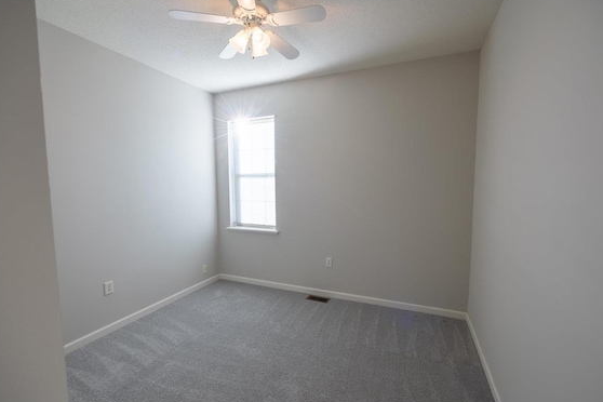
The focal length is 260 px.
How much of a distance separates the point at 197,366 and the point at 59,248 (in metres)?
1.43

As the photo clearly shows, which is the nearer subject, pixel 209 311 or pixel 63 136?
pixel 63 136

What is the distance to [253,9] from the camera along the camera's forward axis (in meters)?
1.59

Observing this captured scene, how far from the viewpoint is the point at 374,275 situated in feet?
9.33

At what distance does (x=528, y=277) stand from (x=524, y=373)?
0.47m

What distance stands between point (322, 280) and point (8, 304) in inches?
110

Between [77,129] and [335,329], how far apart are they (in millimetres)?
2821

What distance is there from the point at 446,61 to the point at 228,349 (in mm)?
3251

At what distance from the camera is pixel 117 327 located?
2.50 metres

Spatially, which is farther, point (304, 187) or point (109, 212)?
point (304, 187)

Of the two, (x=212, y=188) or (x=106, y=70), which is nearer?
(x=106, y=70)

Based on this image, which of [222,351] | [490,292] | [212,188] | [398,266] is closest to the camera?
[490,292]

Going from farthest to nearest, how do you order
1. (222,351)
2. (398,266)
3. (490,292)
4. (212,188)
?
(212,188)
(398,266)
(222,351)
(490,292)

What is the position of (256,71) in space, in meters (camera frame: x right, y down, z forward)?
(-0.47, -1.39, 2.85)

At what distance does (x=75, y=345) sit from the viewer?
2.19m

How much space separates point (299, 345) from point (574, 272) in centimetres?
190

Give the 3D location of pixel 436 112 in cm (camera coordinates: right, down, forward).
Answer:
(132, -86, 248)

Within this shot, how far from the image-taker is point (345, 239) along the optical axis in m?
2.98

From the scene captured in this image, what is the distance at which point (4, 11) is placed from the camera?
61 centimetres

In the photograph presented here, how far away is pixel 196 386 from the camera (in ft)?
5.78

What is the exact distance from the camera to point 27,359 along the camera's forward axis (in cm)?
63

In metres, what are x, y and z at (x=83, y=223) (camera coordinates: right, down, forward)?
(-1.84, 0.19, 2.28)

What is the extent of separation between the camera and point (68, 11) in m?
1.90
